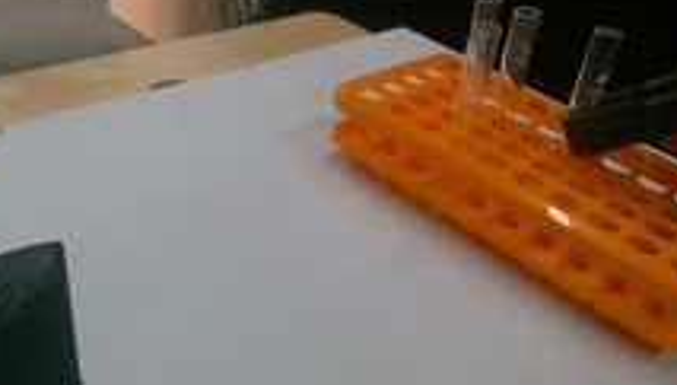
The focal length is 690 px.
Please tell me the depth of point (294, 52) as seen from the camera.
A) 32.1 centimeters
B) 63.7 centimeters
B
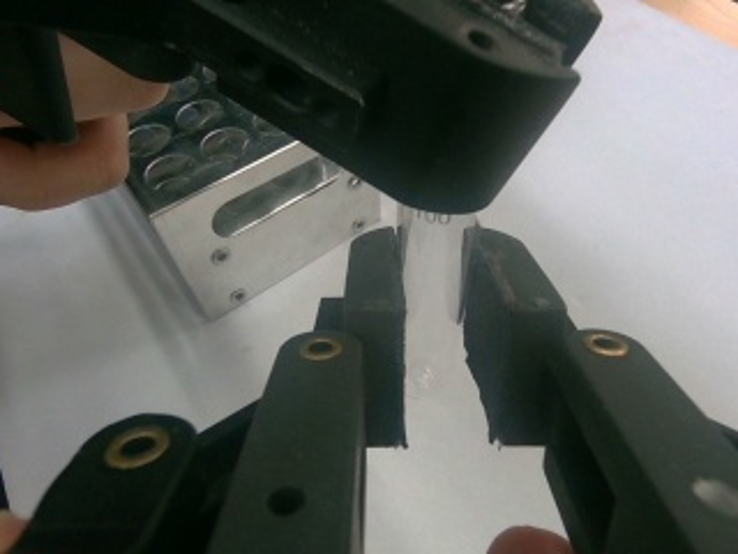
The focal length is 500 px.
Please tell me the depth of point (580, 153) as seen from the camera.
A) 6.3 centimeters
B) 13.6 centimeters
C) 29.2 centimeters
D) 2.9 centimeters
C
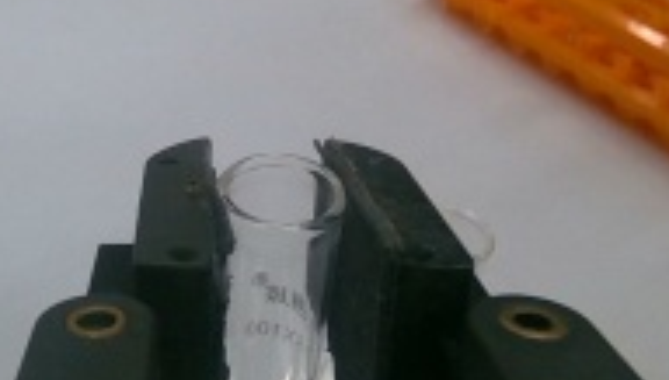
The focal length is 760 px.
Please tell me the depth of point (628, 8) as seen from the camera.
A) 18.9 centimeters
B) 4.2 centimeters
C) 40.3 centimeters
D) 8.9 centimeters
C
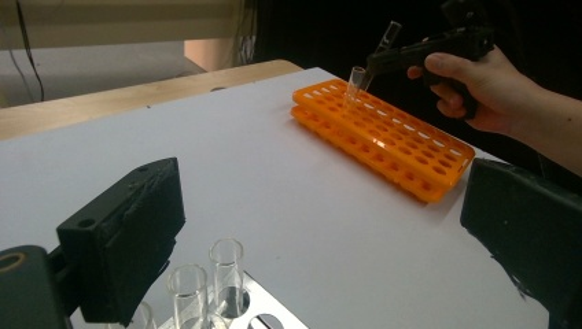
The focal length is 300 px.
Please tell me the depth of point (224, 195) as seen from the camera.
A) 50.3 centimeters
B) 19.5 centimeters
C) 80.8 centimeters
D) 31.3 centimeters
D
